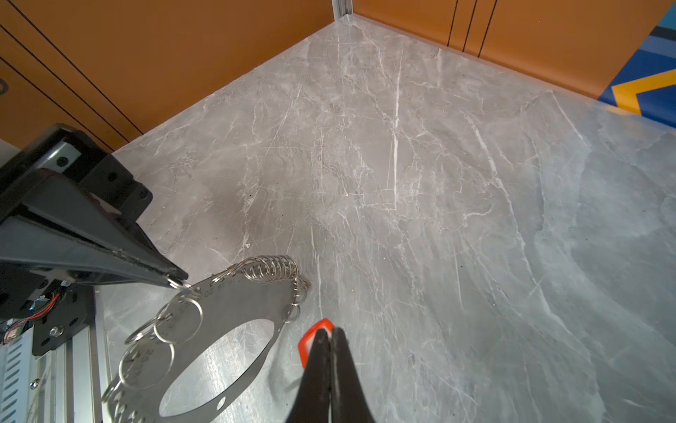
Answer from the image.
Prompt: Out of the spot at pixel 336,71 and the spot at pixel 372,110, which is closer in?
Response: Depth-wise, of the spot at pixel 336,71 and the spot at pixel 372,110, the nearer is the spot at pixel 372,110.

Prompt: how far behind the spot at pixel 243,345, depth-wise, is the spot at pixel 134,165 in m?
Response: The distance from the camera to the spot at pixel 134,165 exceeds that to the spot at pixel 243,345 by 0.206 m.

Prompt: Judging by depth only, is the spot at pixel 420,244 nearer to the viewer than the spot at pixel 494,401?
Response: nope

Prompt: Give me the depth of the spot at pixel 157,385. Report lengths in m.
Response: The spot at pixel 157,385 appears at a camera distance of 0.126 m.

